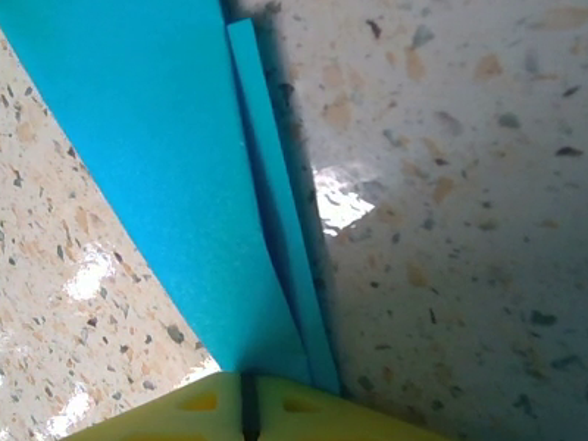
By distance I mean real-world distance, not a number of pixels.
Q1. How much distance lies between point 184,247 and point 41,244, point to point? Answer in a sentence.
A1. It's about 0.04m.

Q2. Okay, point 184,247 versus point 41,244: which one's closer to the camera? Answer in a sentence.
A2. Point 184,247 sits closer.

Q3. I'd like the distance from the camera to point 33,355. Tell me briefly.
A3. Estimated at 0.13m.

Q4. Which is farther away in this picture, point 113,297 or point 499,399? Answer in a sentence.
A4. Point 113,297 sits farther back.

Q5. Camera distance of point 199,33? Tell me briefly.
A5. Looks like 0.07m.

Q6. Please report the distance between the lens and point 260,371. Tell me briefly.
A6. Roughly 0.09m.

